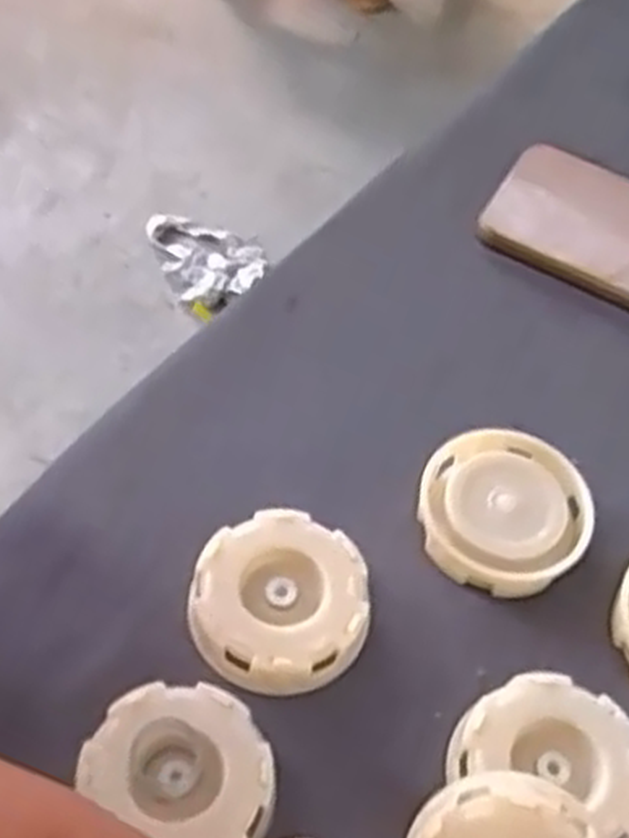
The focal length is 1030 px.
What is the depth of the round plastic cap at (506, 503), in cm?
41.7
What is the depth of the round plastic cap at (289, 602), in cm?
38.4
